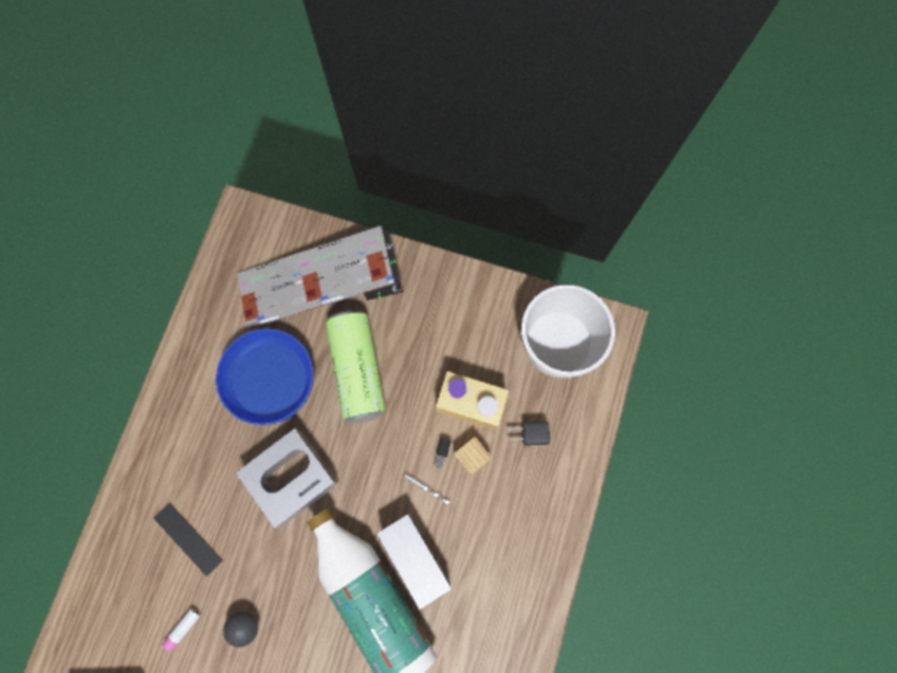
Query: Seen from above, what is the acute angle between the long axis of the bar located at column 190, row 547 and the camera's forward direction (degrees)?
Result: 46
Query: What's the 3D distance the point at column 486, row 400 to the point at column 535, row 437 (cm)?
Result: 9
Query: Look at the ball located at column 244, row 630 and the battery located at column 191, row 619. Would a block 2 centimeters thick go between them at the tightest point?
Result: Yes.
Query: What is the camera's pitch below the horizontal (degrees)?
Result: 77
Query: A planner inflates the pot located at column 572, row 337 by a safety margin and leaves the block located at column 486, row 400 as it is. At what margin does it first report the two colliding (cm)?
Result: 4
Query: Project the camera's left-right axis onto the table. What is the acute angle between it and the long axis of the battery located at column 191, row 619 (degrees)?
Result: 52
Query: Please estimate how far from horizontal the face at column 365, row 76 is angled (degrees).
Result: 90
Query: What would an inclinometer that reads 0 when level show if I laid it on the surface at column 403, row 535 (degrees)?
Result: 1
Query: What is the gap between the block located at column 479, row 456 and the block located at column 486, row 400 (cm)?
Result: 2
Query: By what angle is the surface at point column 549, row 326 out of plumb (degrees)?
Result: 89
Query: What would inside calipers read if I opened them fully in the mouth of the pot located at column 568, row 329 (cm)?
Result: 10
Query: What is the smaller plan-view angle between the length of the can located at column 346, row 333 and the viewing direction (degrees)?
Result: 12
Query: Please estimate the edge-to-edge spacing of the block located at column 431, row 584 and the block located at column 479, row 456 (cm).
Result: 9
